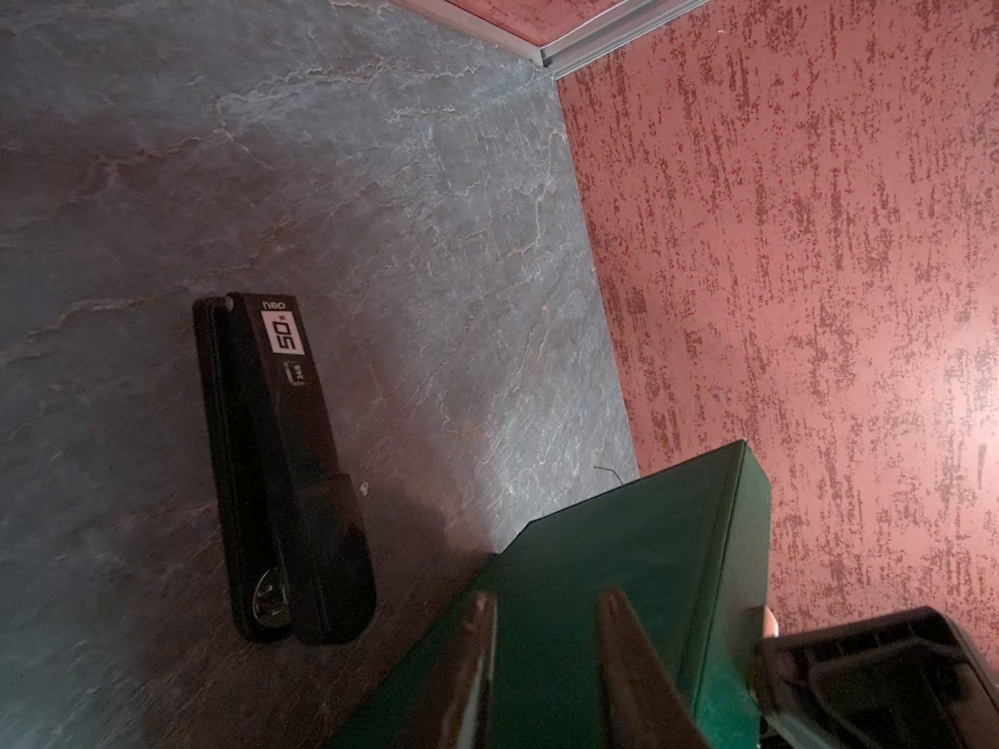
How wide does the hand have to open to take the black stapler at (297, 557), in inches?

2.2 inches

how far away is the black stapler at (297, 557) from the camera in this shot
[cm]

17.1 centimeters

